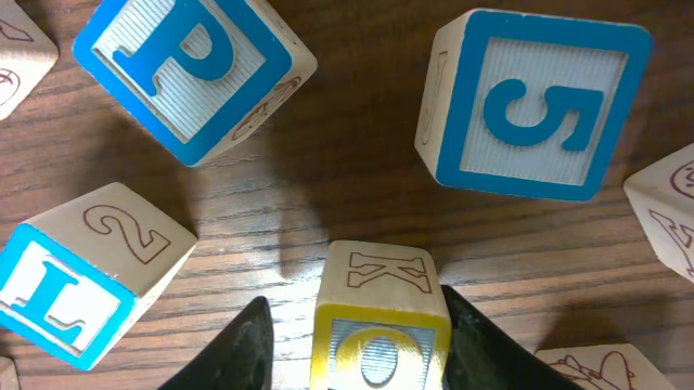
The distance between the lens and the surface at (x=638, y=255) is 9.9cm.
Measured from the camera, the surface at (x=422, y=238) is 10.2cm away.
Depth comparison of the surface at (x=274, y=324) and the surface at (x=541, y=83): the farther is the surface at (x=274, y=324).
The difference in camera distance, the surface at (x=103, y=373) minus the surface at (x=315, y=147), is 3.2cm.
